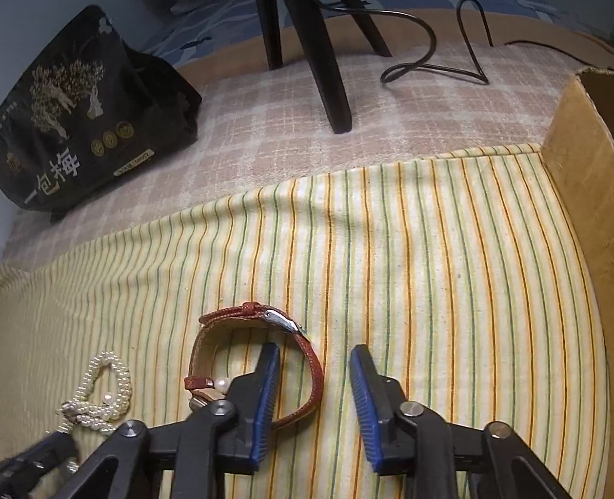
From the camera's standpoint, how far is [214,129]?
0.227 m

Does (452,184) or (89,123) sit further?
(89,123)

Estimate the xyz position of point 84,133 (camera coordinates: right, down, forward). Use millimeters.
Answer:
(-189, -103, 191)

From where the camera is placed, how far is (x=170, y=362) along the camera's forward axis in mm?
142

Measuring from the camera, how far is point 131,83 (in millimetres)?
169

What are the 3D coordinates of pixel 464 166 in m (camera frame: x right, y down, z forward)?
(0.086, -0.047, 0.146)

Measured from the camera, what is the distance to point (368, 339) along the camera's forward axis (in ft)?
0.398

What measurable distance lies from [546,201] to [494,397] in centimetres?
10.6

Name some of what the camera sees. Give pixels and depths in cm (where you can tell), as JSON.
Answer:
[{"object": "red-strapped watch", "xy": [258, 353]}, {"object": "black snack bag", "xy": [84, 119], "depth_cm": 18.1}, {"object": "tripod", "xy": [307, 26], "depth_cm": 15.2}]

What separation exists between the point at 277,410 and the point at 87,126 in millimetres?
255

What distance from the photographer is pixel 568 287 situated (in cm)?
10.1

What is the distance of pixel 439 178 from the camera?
0.479 ft

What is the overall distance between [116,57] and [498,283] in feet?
0.889

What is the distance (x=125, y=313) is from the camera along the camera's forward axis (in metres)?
0.166

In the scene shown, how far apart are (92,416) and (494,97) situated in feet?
1.178

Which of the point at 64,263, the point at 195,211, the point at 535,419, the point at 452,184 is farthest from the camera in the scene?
the point at 64,263

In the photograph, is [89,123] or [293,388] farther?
[89,123]

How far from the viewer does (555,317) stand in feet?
0.322
